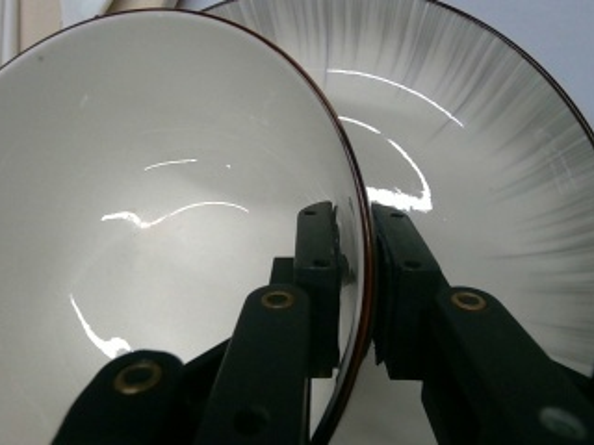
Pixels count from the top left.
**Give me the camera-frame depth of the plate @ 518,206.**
0.118m

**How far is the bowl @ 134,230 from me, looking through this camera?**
0.170m

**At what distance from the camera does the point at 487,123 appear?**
0.123m

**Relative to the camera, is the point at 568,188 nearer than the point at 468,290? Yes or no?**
No

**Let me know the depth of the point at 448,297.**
0.070m

